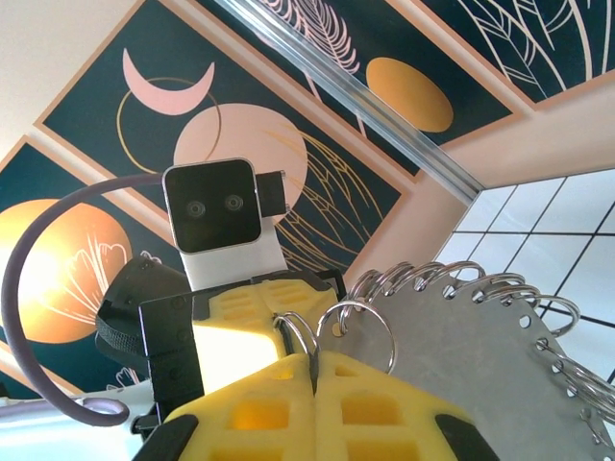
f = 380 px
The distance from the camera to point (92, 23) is 26.5 inches.
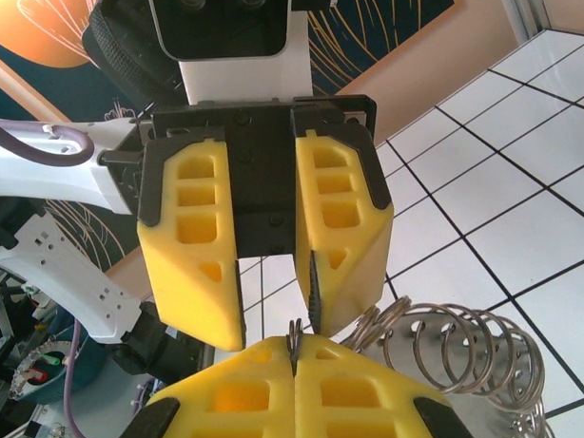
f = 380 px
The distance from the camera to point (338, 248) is 3.9 inches.
